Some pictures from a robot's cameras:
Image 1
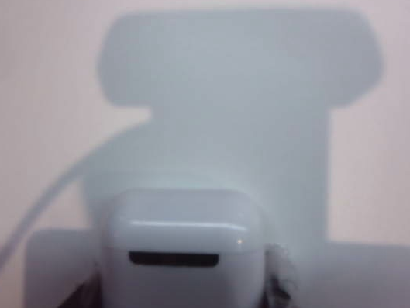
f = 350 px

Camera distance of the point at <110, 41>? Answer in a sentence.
The picture puts the point at <110, 41> at a depth of 4.3 inches.

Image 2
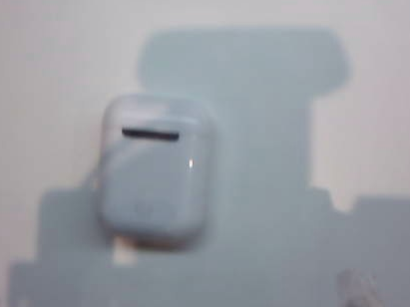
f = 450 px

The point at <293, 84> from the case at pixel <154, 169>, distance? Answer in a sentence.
The 3D distance between the point at <293, 84> and the case at pixel <154, 169> comes to 2.7 inches.

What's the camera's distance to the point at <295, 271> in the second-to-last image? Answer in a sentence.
The point at <295, 271> in the second-to-last image has a depth from the camera of 4.1 inches.

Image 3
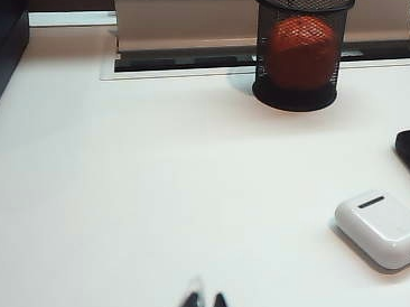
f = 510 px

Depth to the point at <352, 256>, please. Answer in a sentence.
The picture puts the point at <352, 256> at a depth of 12.3 inches.

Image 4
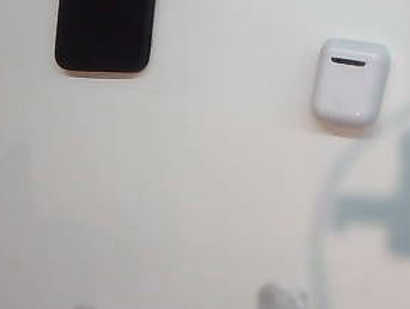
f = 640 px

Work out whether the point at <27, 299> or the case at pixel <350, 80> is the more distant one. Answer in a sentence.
Out of the point at <27, 299> and the case at pixel <350, 80>, the one further from the camera is the point at <27, 299>.

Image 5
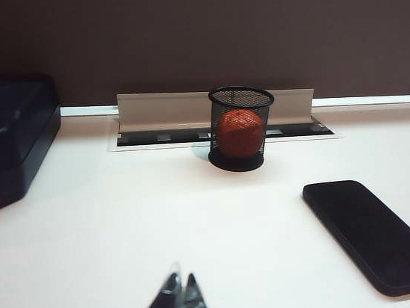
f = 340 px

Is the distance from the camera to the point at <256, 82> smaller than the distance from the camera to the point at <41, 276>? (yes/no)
No.

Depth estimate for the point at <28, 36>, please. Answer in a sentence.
The distance from the camera to the point at <28, 36> is 21.4 inches.

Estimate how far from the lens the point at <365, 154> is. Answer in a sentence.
The distance between the lens and the point at <365, 154> is 20.8 inches.

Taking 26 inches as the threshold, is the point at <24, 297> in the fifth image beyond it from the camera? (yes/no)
No.

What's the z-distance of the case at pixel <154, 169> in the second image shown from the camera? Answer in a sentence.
The distance from the camera to the case at pixel <154, 169> in the second image shown is 6.8 inches.

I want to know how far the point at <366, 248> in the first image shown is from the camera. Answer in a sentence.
The scene depth at the point at <366, 248> in the first image shown is 4.0 inches.

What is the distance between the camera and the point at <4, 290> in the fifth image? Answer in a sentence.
The range from the camera to the point at <4, 290> in the fifth image is 11.4 inches.

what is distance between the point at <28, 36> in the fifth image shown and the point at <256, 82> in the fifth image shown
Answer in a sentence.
The estimated distance from the point at <256, 82> in the fifth image shown to the point at <28, 36> in the fifth image shown is 15.6 inches.

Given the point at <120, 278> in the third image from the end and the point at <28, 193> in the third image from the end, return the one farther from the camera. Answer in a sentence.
Comparing how far the point at <120, 278> in the third image from the end and the point at <28, 193> in the third image from the end are from the camera, the farther is the point at <28, 193> in the third image from the end.

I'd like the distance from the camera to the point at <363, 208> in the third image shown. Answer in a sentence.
From the lens, the point at <363, 208> in the third image shown is about 12.4 inches away.

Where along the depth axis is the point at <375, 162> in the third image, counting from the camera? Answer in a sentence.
The distance from the camera to the point at <375, 162> in the third image is 15.4 inches.

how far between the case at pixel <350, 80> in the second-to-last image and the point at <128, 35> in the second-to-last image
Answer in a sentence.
distance from the case at pixel <350, 80> in the second-to-last image to the point at <128, 35> in the second-to-last image is roughly 6.8 inches

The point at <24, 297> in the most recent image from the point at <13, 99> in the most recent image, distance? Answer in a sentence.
The point at <24, 297> in the most recent image and the point at <13, 99> in the most recent image sit about 10.3 inches from each other.

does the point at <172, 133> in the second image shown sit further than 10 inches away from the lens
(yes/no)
No.

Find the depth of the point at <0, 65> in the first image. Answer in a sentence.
The point at <0, 65> in the first image has a depth from the camera of 4.5 inches.

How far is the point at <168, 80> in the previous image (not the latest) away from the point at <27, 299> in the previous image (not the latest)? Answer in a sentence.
distance from the point at <168, 80> in the previous image (not the latest) to the point at <27, 299> in the previous image (not the latest) is roughly 7.9 inches

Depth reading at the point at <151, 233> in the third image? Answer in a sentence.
Looking through the camera, the point at <151, 233> in the third image is about 13.1 inches away.

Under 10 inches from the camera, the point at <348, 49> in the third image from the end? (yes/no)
No.

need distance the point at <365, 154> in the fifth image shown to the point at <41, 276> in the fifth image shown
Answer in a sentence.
The distance separating the point at <365, 154> in the fifth image shown and the point at <41, 276> in the fifth image shown is roughly 18.5 inches.

